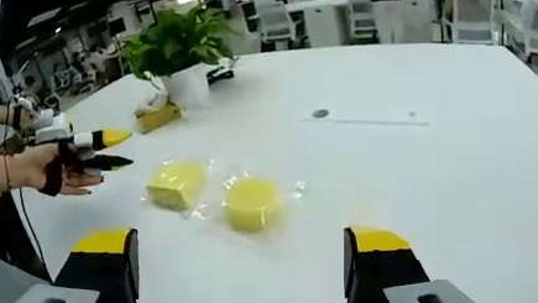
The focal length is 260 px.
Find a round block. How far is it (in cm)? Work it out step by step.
Pixel: (251, 200)
Opposite edges: (224, 205), (280, 205)
Size in pixels = 280 − 224 = 56 px
Physical size ≈ 7.8 cm
Distance from the camera = focal length × physical size ÷ size in pixels = 260 × 7.8 ÷ 56 = 36.2 cm
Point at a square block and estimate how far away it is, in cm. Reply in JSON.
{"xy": [176, 184], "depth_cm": 41.9}
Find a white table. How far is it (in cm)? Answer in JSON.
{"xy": [461, 145], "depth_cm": 33.3}
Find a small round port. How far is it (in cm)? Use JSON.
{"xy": [319, 115], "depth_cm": 57.2}
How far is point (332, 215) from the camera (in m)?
0.32
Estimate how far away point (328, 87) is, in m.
0.70
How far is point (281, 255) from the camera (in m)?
0.29
